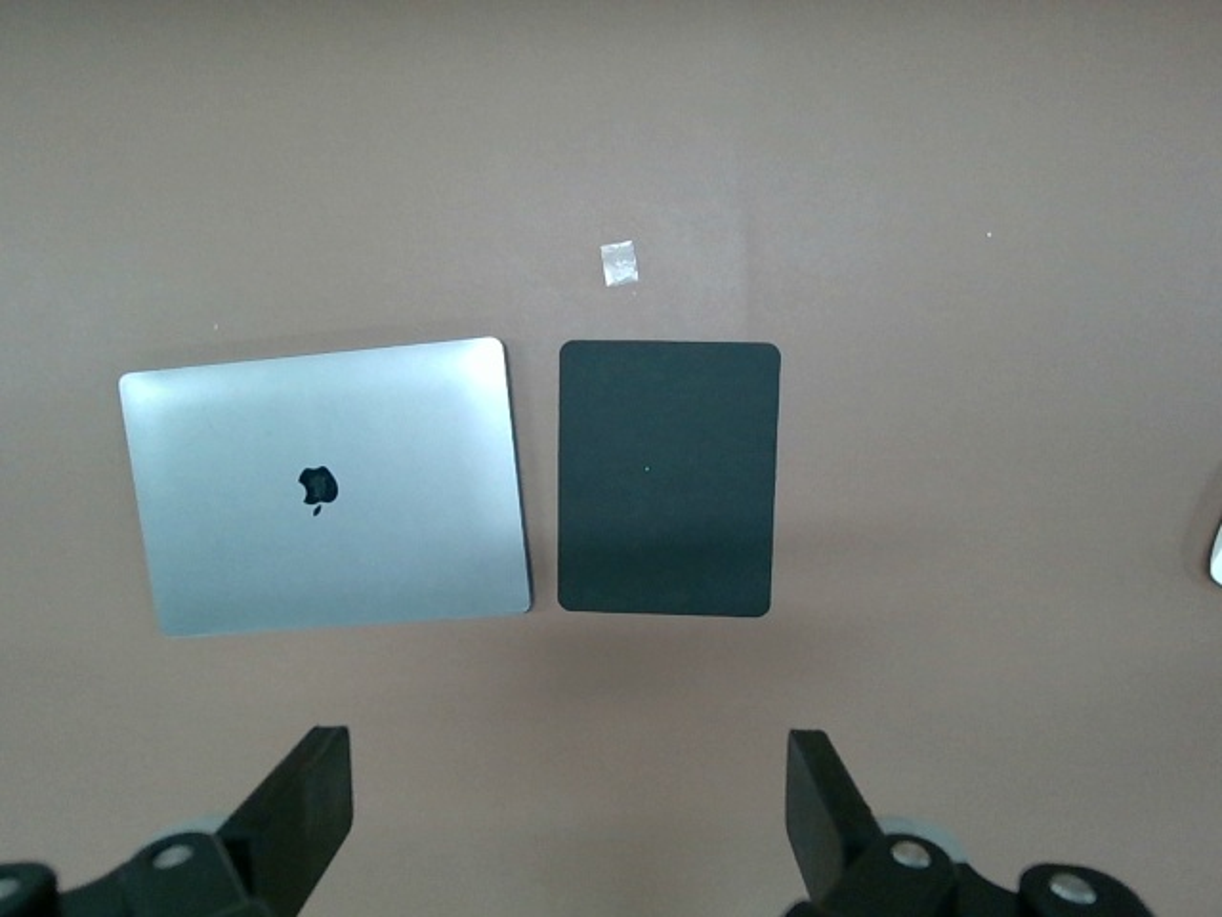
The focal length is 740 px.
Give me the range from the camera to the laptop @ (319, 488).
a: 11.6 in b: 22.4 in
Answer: b
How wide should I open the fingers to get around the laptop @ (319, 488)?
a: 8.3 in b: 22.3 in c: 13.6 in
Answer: a
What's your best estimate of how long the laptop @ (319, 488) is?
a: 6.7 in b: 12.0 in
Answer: b
